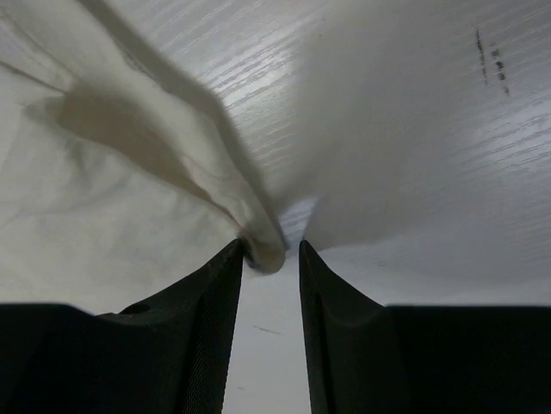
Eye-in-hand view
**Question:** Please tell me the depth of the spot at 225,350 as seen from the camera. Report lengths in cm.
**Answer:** About 11.4 cm from the camera.

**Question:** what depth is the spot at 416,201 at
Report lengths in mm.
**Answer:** It's 127 mm away.

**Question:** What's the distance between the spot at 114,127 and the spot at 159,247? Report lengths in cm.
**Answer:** Roughly 6.0 cm in a straight line.

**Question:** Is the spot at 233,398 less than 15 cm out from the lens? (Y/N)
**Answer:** N

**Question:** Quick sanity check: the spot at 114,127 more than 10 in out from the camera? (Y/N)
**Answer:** N

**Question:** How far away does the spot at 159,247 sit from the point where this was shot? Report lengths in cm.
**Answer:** I'd estimate 16.5 cm.

